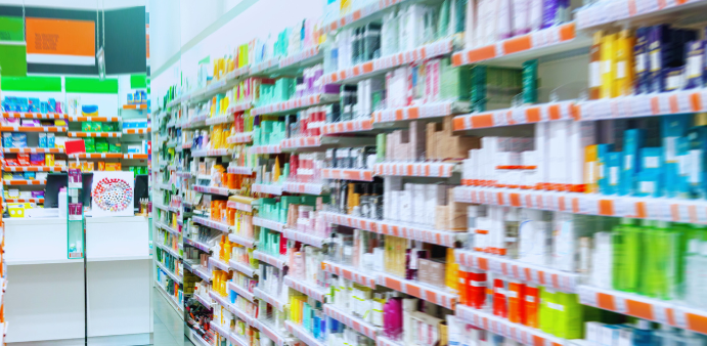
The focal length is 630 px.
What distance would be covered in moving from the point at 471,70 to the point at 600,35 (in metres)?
0.79

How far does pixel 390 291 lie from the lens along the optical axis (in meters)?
3.72

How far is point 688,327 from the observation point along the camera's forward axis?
185cm

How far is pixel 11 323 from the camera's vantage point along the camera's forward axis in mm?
7032

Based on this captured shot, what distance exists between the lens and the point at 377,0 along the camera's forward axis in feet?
11.6

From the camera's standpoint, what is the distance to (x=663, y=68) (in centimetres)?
202

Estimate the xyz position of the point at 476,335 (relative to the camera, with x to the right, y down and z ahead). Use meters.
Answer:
(0.56, 0.74, 2.87)

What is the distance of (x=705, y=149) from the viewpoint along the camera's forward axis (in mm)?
1917

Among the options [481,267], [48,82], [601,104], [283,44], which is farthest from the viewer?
[48,82]

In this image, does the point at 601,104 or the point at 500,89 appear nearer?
the point at 601,104

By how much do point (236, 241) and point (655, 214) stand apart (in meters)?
4.49

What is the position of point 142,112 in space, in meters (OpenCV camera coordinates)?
(-4.20, -1.21, 12.59)

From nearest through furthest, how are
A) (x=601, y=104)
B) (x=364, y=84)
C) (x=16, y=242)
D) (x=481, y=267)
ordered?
(x=601, y=104) → (x=481, y=267) → (x=364, y=84) → (x=16, y=242)

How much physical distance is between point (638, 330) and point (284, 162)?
3591mm

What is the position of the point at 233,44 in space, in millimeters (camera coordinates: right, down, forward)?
(-1459, -1566, 7698)

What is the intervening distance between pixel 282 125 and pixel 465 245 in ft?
8.23

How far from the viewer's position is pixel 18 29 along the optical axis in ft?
36.6

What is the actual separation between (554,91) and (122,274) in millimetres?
6212

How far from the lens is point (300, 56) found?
15.2 ft

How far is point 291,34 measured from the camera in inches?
193

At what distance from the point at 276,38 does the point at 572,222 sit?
11.5 ft

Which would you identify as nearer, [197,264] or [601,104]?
[601,104]

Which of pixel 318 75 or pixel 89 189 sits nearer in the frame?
pixel 318 75
